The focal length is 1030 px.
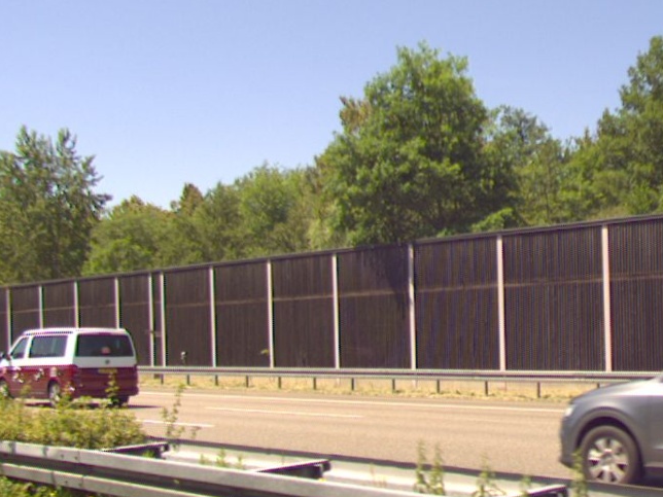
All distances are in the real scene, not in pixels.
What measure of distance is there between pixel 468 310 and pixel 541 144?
47.3 metres

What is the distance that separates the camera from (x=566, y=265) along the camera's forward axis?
29.2 m

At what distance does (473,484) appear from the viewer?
10492mm

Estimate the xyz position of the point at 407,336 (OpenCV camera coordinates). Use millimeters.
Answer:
(2589, 2901, 34490)

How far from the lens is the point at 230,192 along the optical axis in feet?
256

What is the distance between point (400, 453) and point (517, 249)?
17.8 metres

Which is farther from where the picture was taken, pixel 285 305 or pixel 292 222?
pixel 292 222

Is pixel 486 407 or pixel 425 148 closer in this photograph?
pixel 486 407

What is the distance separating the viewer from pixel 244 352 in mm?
41609

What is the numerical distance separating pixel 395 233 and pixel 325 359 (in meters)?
5.19

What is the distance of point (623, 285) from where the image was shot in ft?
90.8

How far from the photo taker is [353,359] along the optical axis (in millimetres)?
36515

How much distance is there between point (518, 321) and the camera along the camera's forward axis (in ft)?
101

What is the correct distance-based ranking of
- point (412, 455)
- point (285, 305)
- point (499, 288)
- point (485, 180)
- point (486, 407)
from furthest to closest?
1. point (285, 305)
2. point (485, 180)
3. point (499, 288)
4. point (486, 407)
5. point (412, 455)

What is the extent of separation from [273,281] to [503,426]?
21.9 metres

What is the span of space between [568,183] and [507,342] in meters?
40.1

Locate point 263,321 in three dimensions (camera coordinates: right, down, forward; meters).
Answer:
(-2.56, 2.78, 40.77)

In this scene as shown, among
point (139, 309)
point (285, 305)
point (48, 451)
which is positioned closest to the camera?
point (48, 451)

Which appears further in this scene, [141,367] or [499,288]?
[499,288]

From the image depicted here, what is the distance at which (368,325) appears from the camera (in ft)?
118

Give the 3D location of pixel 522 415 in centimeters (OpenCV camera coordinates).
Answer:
(430, 364, 2260)

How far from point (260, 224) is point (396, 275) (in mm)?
38296

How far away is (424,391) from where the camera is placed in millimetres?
33685
